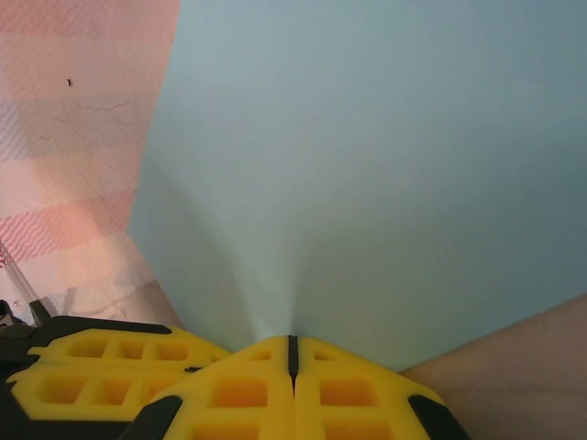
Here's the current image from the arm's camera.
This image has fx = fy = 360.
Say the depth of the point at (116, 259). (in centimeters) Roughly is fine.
18 cm or so.
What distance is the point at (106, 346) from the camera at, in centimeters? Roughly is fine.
Roughly 11 cm from the viewpoint.
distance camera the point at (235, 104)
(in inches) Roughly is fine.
It's about 3 in away.
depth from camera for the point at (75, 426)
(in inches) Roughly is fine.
About 3 in.
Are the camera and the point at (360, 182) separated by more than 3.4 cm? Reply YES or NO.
YES
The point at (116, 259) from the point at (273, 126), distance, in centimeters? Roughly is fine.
Close to 14 cm.
